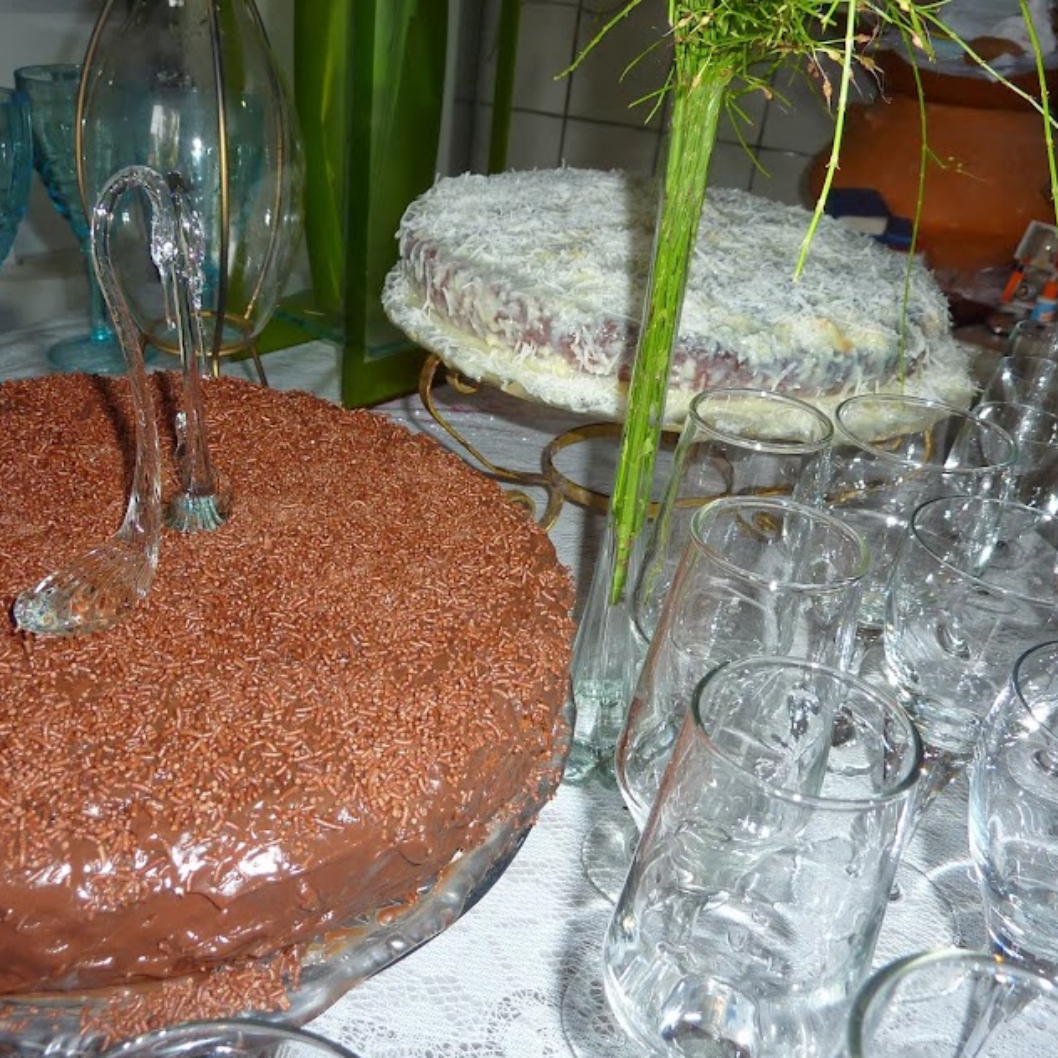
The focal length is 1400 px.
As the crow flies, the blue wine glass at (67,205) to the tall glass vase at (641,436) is 421 millimeters.
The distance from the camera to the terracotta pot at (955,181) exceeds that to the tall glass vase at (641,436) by 356 millimeters.
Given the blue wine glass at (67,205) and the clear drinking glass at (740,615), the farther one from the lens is the blue wine glass.
